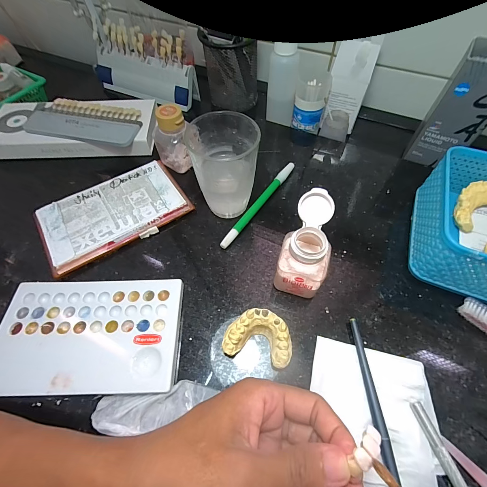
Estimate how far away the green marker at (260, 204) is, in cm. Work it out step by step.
Edges: (293, 163), (221, 248)
Real size across the view ≈ 12.9 cm
Size in the image = √((293 − 221)² + (248 − 163)²) = 111 px
Focal length ≈ 260 px
Distance from the camera = focal length × real size ÷ size in the image = 260 × 12.9 ÷ 111 = 30.2 cm
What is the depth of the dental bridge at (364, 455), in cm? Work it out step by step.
Edges: (379, 433), (351, 476)
Real size across the view ≈ 2.7 cm
Size in the image = √((379 − 351)² + (476 − 433)²) = 51 px
Distance from the camera = focal length × real size ÷ size in the image = 260 × 2.7 ÷ 51 = 13.8 cm
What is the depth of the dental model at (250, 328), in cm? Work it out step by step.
Edges: (221, 342), (291, 342)
Real size across the view ≈ 5.9 cm
Size in the image = 291 − 221 = 70 px
Distance from the camera = focal length × real size ÷ size in the image = 260 × 5.9 ÷ 70 = 21.9 cm
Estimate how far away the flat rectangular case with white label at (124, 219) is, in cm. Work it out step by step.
Edges: (44, 247), (178, 185)
Real size across the view ≈ 16.6 cm
Size in the image = √((178 − 44)² + (247 − 185)²) = 148 px
Distance from the camera = focal length × real size ÷ size in the image = 260 × 16.6 ÷ 148 = 29.2 cm
